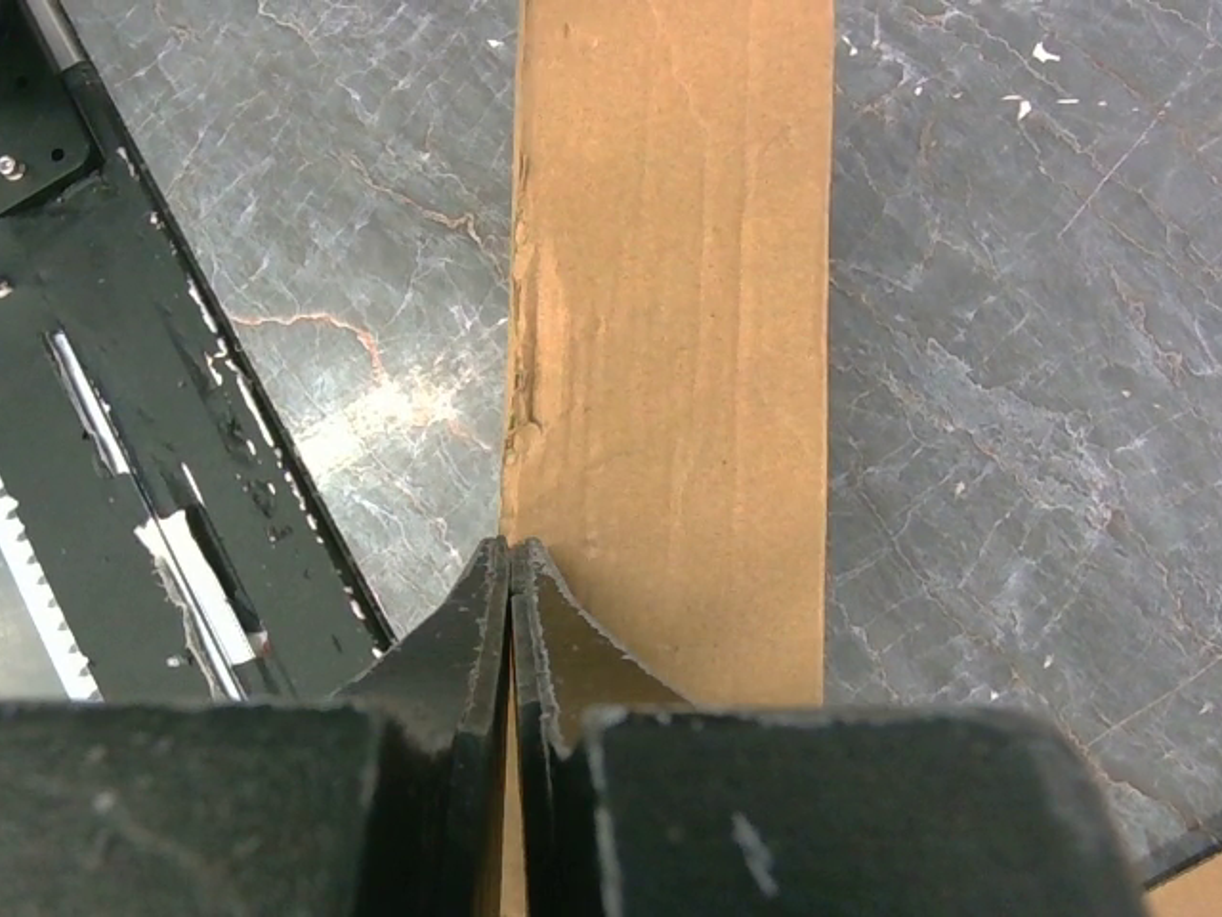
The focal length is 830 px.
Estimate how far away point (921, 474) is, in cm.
32.3
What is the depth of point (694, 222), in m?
0.153
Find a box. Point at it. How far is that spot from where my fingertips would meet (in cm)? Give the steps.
Where the fingertips would meet: pixel (510, 554), depth ≈ 15.0 cm
Box: pixel (688, 287), depth ≈ 15.3 cm
Forward = object depth - fingertip depth = 15.3 - 15.0 = 0.3 cm
Right of the fingertips ≈ 3.3 cm
Down from the fingertips ≈ -4.9 cm
Distance = √(forward² + right² + down²) = √(0.3² + 3.3² + (-4.9)²) = 5.9 cm
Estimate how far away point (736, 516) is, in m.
0.150
